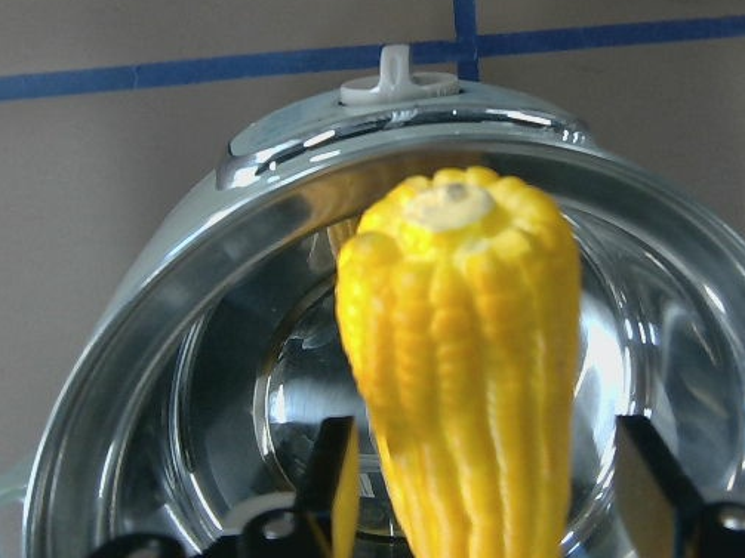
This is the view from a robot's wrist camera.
Does the TCP fall short of the pot at pixel 203,387 after 180 mm along its heading? No.
Which side of the fingers is the pot at pixel 203,387 on, and how far over? Use millimeters. Left 98 mm.
What's the distance from the claw tips to the corn at pixel 459,270? Use millimeters. Approximately 43 mm.
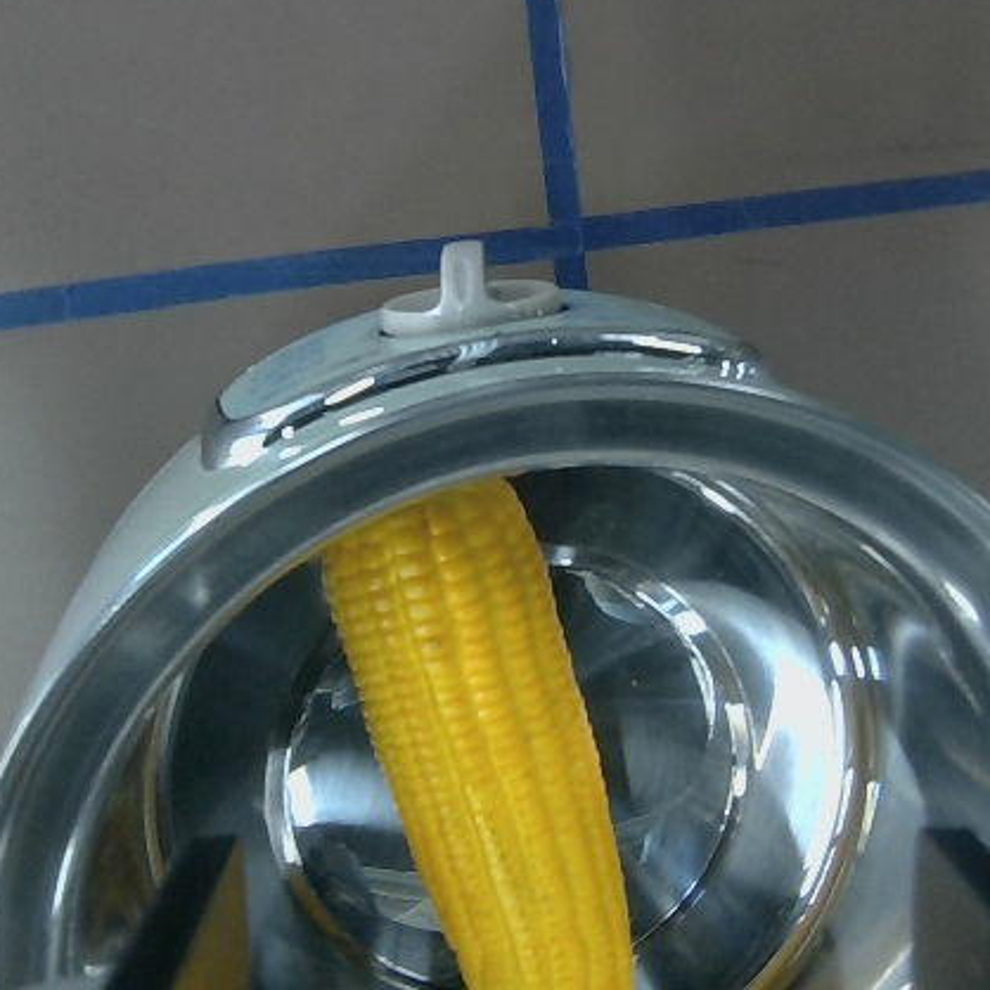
Does the TCP fall short of the corn at pixel 439,588 after 100 mm along its heading? No.
Which side of the fingers is the pot at pixel 827,659 on, and how far over? Use millimeters. Right 76 mm.
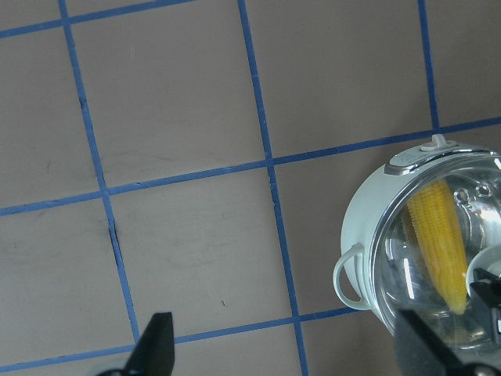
Does the TCP fall short of the corn at pixel 435,223 after 480 mm along its heading? No.
Which side of the fingers is the corn at pixel 435,223 on, and how far over? Use millimeters. Right 206 mm.
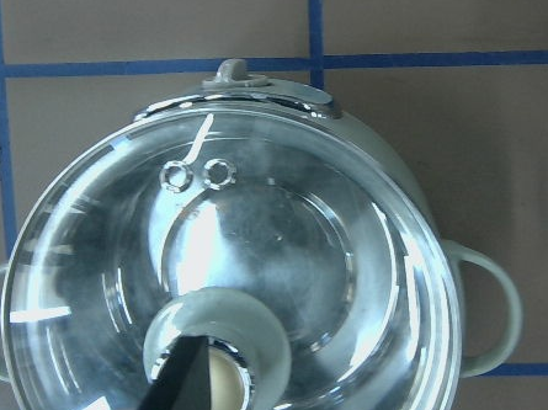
Does the TCP fall short of the lid at pixel 241,198 after 100 mm along its heading? Yes.
Which side of the fingers is the lid at pixel 241,198 on, and how far over? Use millimeters. Left 76 mm.
